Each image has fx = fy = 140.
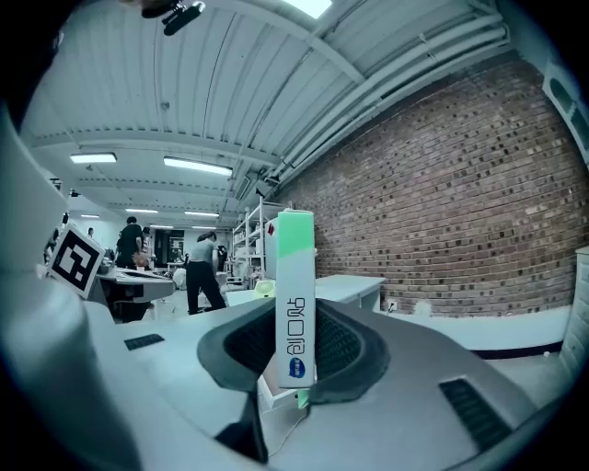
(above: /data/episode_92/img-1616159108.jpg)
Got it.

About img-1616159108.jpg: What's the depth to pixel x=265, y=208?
roughly 2.47 m
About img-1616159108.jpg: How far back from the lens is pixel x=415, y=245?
roughly 1.01 m
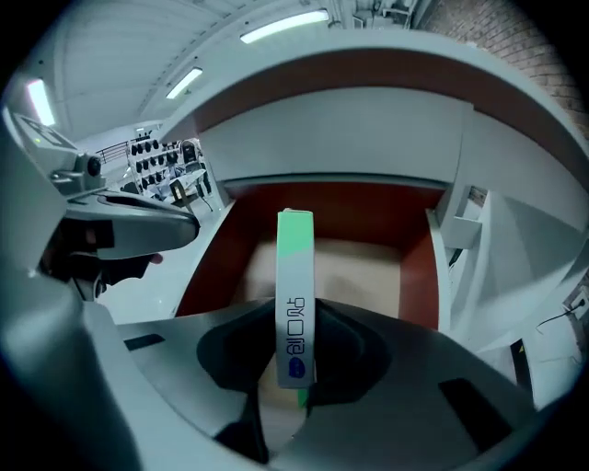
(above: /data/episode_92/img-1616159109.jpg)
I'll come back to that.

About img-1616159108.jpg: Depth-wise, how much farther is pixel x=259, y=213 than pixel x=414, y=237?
roughly 1.69 m
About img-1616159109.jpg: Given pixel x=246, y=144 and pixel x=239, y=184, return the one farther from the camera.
pixel x=239, y=184
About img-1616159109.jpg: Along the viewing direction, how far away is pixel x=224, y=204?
roughly 0.24 m
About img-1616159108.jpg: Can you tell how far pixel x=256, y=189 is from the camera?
roughly 2.87 m
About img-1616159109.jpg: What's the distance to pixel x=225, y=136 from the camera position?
roughly 0.16 m
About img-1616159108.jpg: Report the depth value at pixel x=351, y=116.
roughly 1.31 m
